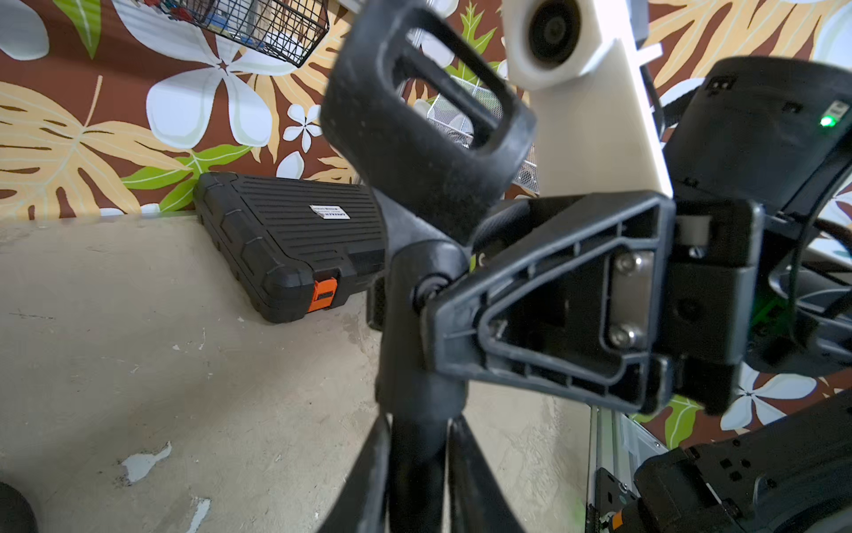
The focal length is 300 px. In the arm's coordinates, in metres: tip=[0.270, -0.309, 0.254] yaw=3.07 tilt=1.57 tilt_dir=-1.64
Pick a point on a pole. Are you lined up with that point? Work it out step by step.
Pole: at (418, 467)
Spot straight below the gripper: (423, 431)
Error right in the picture ≈ -0.005 m
Error up in the picture ≈ -0.015 m
Picture right, in the arm's axes = (cos(yaw), sin(yaw)) = (cos(3.07), sin(3.07)) = (-0.997, 0.072)
Picture up, in the arm's axes = (-sin(yaw), cos(yaw)) = (-0.072, -0.997)
Move = error right · picture right + error up · picture up = -0.005 · (-0.997, 0.072) + (-0.015) · (-0.072, -0.997) = (0.006, 0.015) m
Goal = tip + move = (0.270, -0.309) + (0.006, 0.015) = (0.276, -0.294) m
Length of the move = √(0.006² + 0.015²) = 0.016 m
Lined up (within 0.02 m)? 0.016 < 0.02, so yes
